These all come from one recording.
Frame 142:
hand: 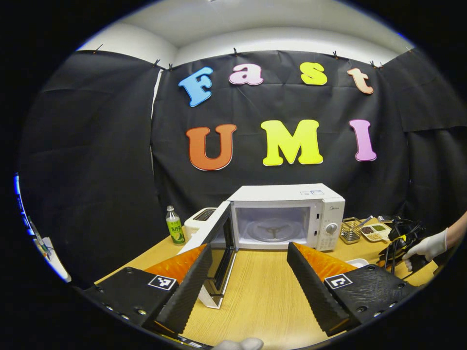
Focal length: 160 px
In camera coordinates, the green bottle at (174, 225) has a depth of 21.7 inches.
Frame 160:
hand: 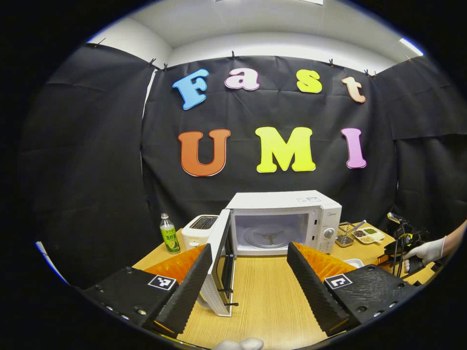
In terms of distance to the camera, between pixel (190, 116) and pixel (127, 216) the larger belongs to pixel (190, 116).
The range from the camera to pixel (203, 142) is 33.2 inches.
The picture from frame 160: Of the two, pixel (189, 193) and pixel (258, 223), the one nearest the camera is pixel (258, 223).
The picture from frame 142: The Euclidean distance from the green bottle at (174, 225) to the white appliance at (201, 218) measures 4.9 inches.
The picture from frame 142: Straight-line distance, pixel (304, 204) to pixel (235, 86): 33.6 inches.
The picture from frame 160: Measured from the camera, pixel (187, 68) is 32.9 inches away.
